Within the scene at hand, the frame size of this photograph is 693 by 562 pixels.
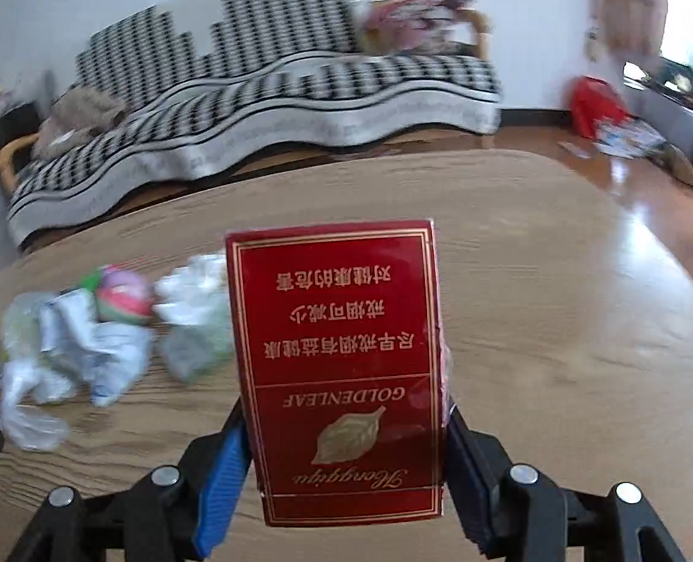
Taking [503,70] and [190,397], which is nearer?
[190,397]

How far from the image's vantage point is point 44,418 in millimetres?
220

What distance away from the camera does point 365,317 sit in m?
0.095

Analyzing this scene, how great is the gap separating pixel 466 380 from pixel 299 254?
0.181m

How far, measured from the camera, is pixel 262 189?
0.491 m

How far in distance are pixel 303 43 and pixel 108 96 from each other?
816mm

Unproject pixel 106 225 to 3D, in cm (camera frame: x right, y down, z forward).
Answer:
(-39.4, -10.0, 52.0)

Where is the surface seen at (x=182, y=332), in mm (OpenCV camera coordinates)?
(-136, 40, 286)

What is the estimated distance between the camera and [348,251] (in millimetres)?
95

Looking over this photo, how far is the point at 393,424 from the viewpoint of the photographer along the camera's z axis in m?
0.095

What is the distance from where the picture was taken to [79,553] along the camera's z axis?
0.143 ft

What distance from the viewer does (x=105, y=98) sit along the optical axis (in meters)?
1.149

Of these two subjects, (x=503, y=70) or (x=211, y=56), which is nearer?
(x=211, y=56)

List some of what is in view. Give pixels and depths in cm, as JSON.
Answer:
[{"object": "red cigarette box", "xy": [344, 376], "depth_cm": 9.5}]

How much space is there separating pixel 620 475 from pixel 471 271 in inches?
8.12

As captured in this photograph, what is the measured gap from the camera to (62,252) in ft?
1.599

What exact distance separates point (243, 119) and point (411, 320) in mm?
976

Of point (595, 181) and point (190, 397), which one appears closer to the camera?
point (190, 397)
